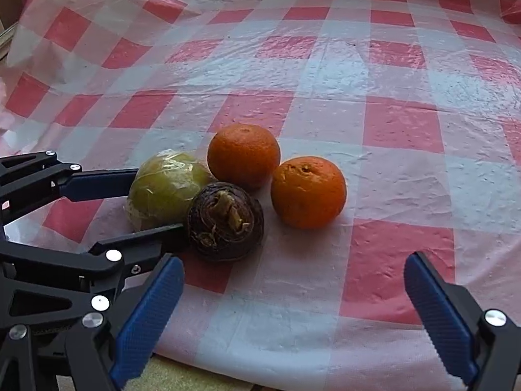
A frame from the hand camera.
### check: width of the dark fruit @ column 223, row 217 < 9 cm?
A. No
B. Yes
B.

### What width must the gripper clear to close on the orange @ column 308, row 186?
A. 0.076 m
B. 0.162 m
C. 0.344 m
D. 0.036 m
D.

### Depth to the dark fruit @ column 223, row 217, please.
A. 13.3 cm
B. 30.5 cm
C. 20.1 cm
A.

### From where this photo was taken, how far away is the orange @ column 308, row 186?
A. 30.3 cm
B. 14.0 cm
B.

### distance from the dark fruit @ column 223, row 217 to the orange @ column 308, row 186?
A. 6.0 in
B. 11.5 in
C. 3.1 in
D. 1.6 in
D.

